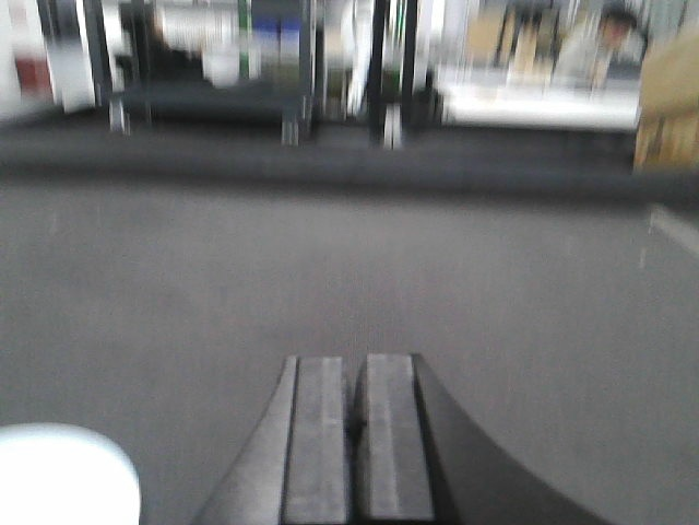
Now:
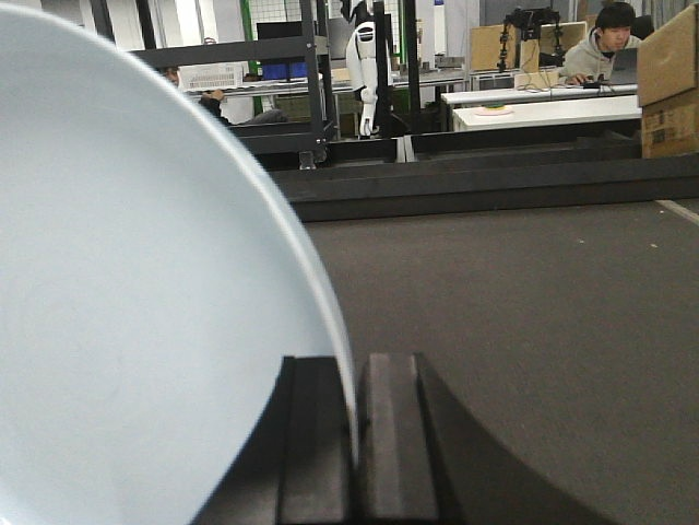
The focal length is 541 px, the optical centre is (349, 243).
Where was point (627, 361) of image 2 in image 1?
[610, 381]
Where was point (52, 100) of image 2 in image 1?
out of view
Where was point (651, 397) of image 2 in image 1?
[634, 423]
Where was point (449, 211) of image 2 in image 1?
[435, 203]
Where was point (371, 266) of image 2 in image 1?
[350, 252]
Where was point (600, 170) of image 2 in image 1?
[592, 177]
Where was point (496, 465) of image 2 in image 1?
on the gripper
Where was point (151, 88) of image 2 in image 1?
moved
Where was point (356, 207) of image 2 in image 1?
[340, 188]
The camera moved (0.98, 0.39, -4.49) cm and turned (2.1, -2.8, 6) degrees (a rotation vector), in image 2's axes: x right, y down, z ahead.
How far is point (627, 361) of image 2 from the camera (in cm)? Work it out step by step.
In image 1: (610, 381)
Lens distortion: small
Without the rotation = (610, 381) rotated by (-2.1, 2.8, -6) degrees = (661, 376)
Disparity in x = 661 - 627 = 34 px
Pixels from centre = 661 - 349 = 312 px
Depth = (focal length * move right - pixels from centre * move ahead) / disparity = (541 * 0.98 - 312 * (-4.49)) / 34 = (530.18 - (-1400.88)) / 34 = 1931.06 / 34 = 56.8 cm
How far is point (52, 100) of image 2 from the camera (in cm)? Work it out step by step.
In image 1: out of view, so can't triangulate
Depth by eye: about 13.9 cm
